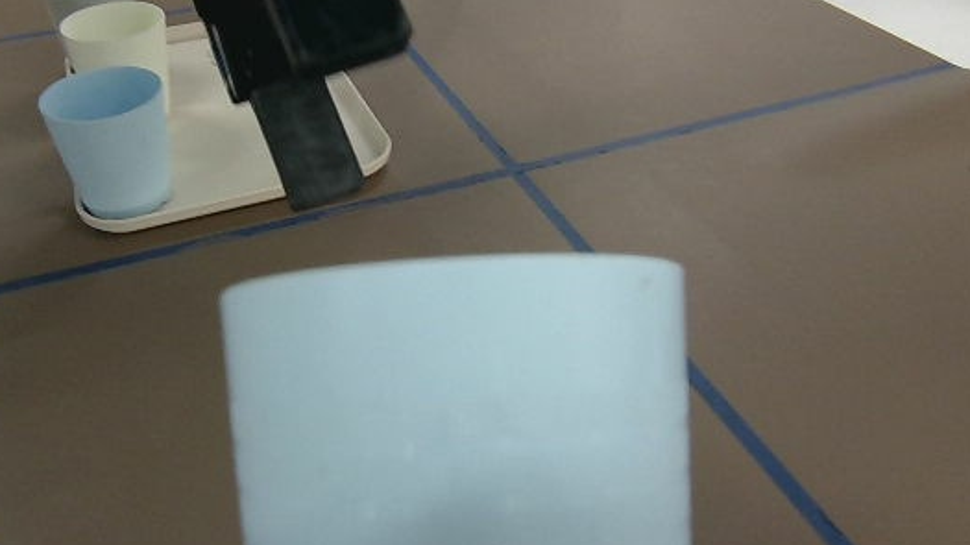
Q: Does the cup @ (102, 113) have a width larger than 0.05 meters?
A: Yes
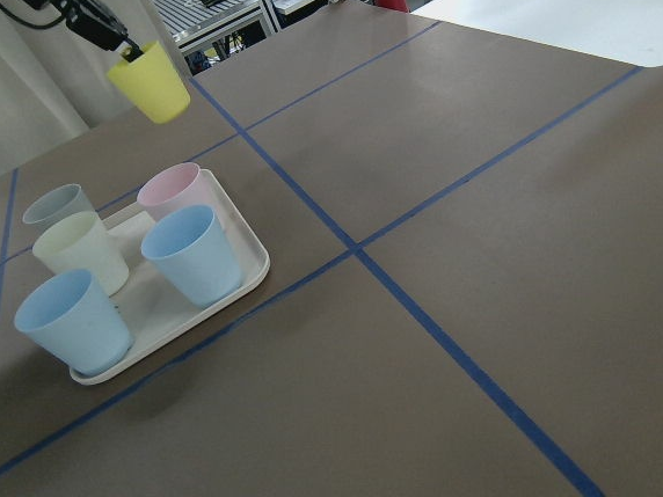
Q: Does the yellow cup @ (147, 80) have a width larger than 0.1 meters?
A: No
